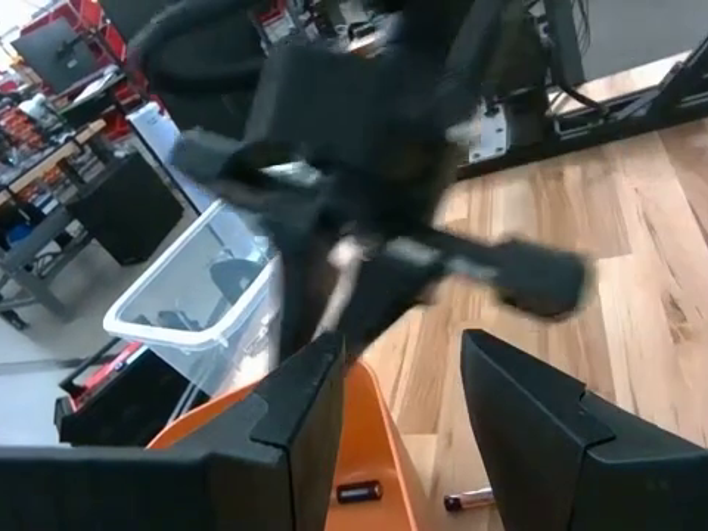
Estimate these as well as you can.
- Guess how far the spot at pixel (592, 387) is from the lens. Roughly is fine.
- about 35 centimeters
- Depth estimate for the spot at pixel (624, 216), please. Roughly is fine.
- about 47 centimeters
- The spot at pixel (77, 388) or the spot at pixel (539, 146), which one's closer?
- the spot at pixel (539, 146)
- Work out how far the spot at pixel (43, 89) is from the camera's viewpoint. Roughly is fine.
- about 379 centimeters
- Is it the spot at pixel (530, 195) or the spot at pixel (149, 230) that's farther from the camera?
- the spot at pixel (149, 230)
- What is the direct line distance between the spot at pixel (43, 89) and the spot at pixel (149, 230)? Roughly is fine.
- about 149 centimeters
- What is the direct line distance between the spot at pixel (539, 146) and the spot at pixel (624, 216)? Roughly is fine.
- about 17 centimeters
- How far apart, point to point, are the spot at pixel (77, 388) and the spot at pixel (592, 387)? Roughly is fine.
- about 168 centimeters
